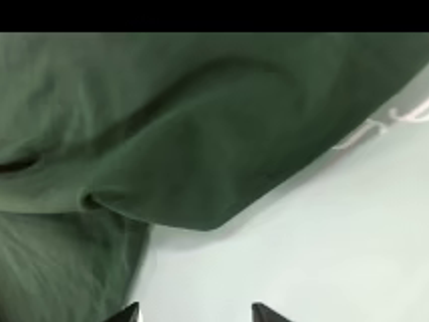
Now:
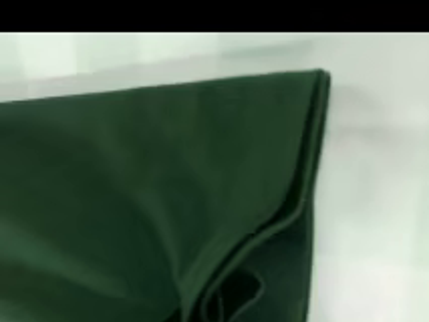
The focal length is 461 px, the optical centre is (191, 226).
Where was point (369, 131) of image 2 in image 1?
out of view
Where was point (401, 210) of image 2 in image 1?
out of view
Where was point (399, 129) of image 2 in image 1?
out of view
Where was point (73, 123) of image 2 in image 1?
out of view
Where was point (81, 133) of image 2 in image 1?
out of view
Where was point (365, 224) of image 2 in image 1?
out of view
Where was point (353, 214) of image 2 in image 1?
out of view
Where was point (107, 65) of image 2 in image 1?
out of view
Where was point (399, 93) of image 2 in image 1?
out of view
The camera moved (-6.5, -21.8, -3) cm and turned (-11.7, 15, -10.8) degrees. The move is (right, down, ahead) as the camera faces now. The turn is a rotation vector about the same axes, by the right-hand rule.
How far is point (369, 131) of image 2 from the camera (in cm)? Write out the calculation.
Match in image 1: out of view, so can't triangulate
Depth by eye: about 17.3 cm
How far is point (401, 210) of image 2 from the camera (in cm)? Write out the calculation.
Match in image 1: out of view, so can't triangulate
Depth by eye: about 17.7 cm
